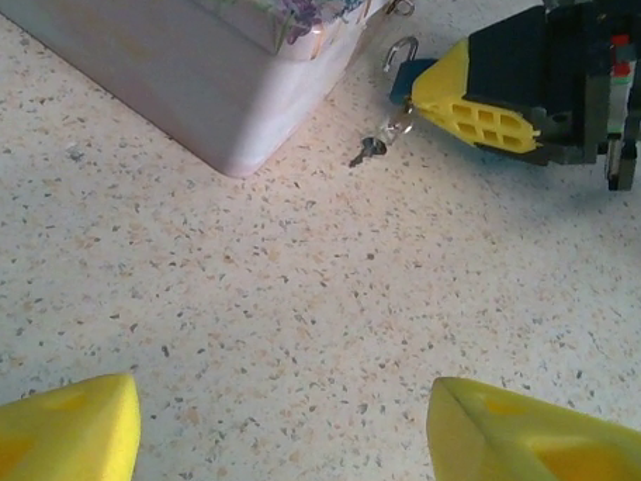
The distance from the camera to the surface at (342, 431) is 20.5 cm.
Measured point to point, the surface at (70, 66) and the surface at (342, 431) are 20.1 cm apart.
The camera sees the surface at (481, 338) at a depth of 25.5 cm.
